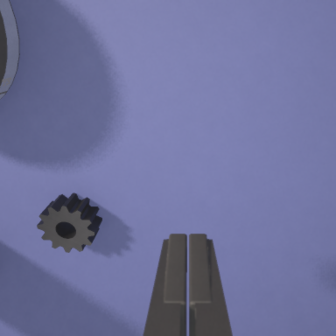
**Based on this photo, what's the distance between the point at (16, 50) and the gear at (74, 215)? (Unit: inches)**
Approximately 3.4 in

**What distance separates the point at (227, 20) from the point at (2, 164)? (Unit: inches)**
Approximately 5.7 in

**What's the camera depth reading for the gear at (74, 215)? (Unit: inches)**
Approximately 6.5 in

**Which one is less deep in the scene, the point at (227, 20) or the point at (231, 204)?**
The point at (227, 20)

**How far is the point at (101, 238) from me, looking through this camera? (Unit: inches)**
Approximately 7.4 in

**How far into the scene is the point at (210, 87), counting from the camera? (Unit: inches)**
Approximately 5.5 in

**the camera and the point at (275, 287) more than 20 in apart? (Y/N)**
N

